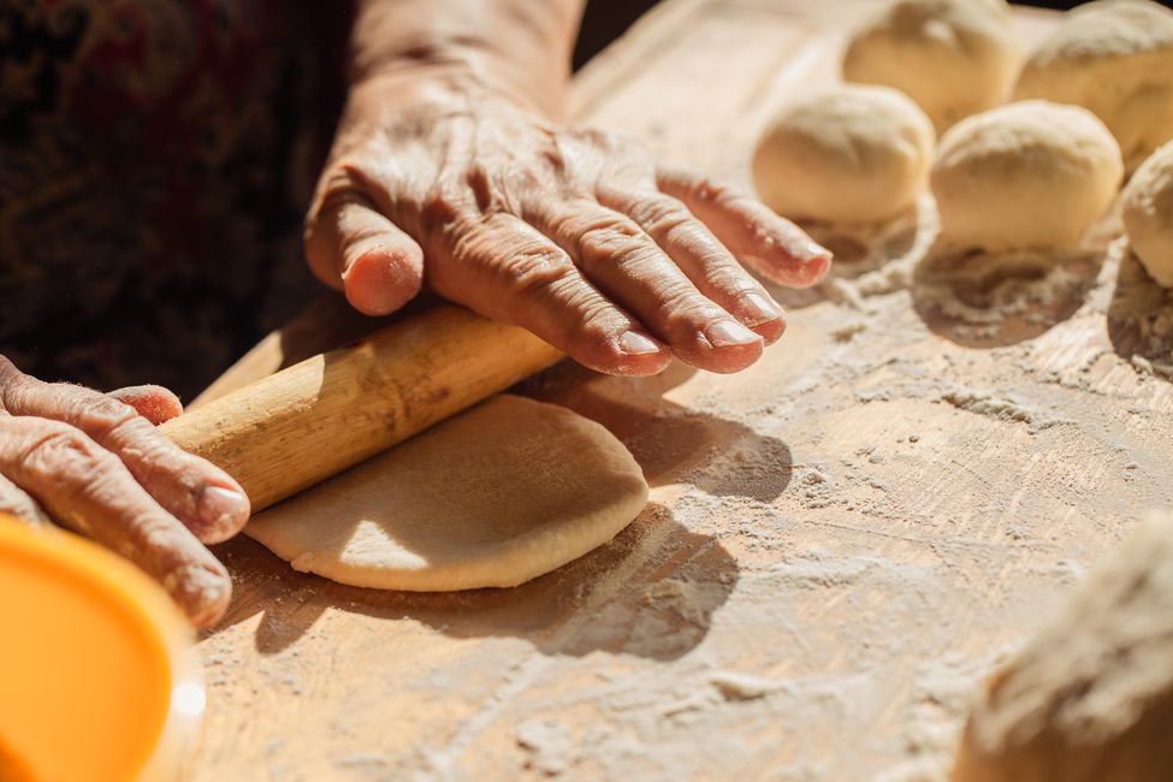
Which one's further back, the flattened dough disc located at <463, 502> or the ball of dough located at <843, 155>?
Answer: The ball of dough.
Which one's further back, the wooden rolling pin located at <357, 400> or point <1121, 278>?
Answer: Point <1121, 278>.
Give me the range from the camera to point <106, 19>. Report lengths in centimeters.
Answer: Roughly 70.5cm.
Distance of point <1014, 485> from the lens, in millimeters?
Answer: Roughly 523mm.
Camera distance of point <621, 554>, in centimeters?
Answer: Roughly 50.7cm.
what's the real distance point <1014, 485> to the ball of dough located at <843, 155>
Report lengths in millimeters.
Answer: Roughly 165mm.
